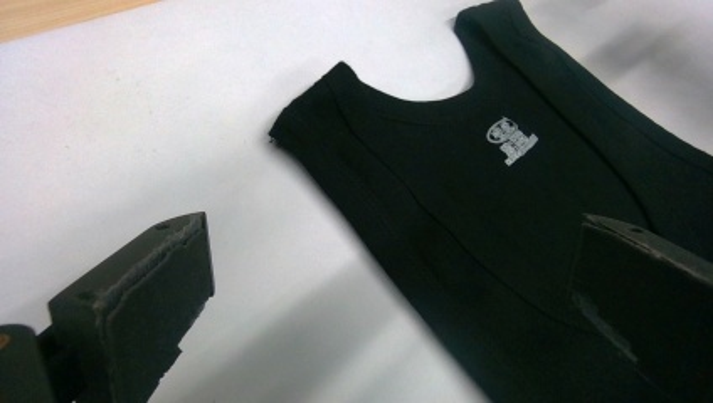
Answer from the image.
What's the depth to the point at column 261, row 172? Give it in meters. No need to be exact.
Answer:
Maybe 0.16 m.
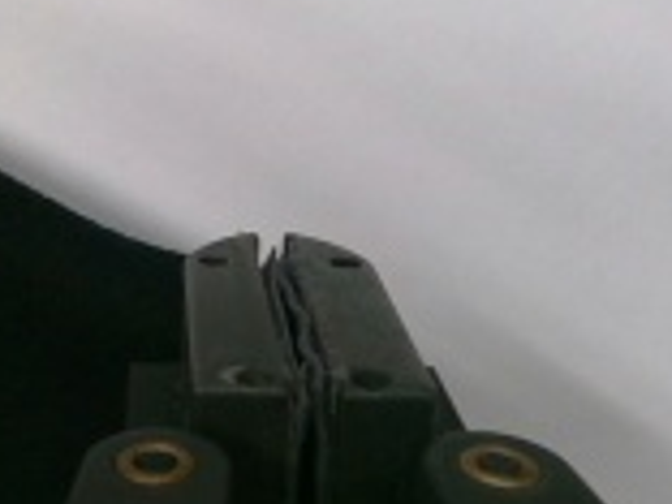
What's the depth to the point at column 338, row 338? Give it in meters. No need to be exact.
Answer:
Maybe 0.09 m.
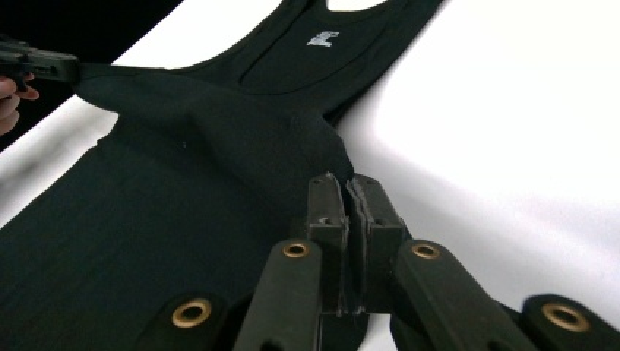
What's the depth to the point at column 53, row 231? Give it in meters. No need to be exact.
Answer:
Maybe 0.30 m.
